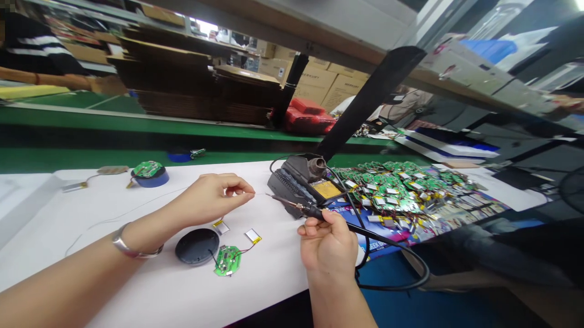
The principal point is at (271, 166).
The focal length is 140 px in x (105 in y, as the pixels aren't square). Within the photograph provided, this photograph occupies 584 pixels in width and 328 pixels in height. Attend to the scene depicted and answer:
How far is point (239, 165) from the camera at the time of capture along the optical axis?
0.440m

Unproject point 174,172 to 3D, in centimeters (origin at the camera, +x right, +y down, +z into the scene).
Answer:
(-26.6, 2.3, 39.6)

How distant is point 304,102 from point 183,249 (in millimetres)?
884

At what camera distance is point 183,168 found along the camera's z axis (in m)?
0.429

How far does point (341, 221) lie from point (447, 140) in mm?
1278

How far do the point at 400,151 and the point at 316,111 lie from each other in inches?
31.20

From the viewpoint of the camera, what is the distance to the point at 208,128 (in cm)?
64.5

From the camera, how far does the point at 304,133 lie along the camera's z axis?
0.794 metres

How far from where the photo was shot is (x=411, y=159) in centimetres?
101.6

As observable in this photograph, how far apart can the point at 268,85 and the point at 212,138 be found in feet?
1.287

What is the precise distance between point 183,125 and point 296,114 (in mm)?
531

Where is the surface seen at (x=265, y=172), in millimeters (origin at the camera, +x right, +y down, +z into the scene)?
(-16, 26, 417)

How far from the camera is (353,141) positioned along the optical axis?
0.994m

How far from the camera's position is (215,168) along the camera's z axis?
0.421 meters

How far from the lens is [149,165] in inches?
12.57

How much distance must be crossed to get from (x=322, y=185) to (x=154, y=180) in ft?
1.197

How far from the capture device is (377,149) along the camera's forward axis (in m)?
1.170

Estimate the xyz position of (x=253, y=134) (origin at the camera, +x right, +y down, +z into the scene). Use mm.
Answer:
(-82, -202, 682)
